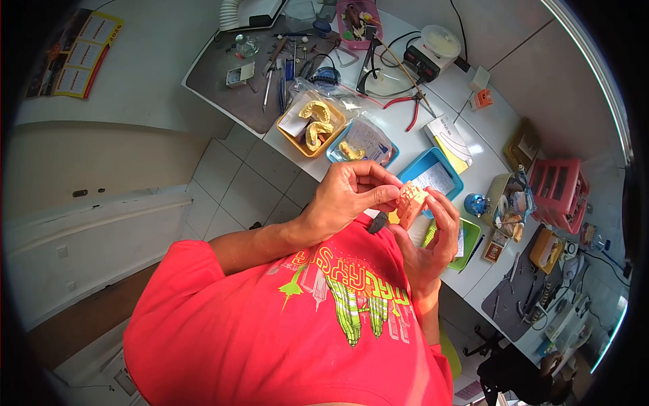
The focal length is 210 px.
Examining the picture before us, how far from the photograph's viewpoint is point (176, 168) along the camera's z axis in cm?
139.5

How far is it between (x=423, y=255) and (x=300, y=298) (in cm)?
16.4

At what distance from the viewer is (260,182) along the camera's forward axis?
144.6 centimetres

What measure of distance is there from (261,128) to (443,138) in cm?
49.5

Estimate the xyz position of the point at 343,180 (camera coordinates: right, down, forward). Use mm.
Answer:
(26, -37, 243)

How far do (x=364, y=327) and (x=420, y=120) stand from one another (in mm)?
499

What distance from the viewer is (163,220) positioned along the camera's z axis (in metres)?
1.347

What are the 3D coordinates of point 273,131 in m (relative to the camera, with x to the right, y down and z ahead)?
(-0.134, -0.223, 0.543)

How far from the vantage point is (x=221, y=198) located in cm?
149.5

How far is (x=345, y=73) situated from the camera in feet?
1.551

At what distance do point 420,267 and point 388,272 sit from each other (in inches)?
3.41

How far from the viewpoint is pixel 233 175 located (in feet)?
4.736

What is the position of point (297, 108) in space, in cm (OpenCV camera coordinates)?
(-6.0, -24.7, 45.6)

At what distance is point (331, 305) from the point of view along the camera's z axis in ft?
0.660

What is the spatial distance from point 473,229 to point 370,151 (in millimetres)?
363

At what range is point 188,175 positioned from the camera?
4.936 feet

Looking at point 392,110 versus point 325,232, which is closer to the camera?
point 325,232

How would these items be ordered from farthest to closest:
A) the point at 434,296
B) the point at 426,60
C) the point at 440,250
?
the point at 426,60 → the point at 434,296 → the point at 440,250

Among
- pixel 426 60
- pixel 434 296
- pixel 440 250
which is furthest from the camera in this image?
pixel 426 60

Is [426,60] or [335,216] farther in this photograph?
[426,60]

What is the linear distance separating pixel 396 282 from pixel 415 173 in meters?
0.285

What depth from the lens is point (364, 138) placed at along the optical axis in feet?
1.484
